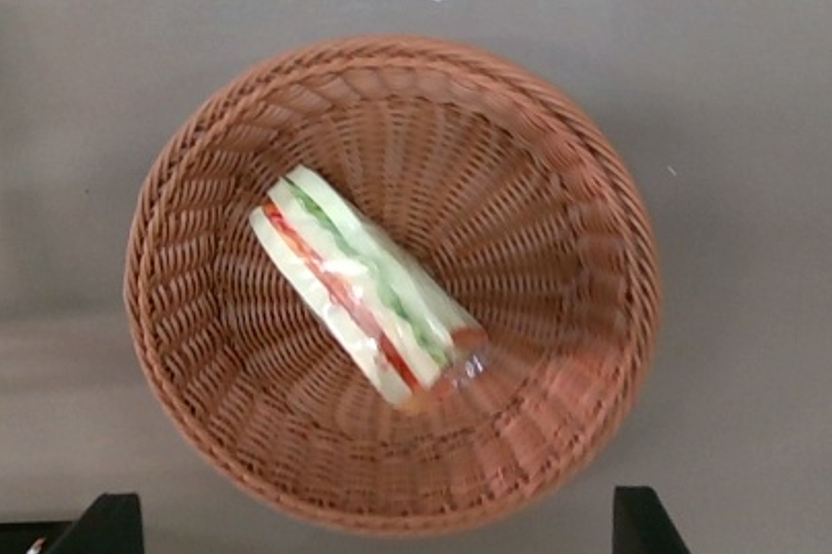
With the sandwich as the reference, the basket at (x=200, y=384) lies to the left in the picture.
The sandwich is the target; the vertical direction the basket at (x=200, y=384) needs to travel in the image is up.
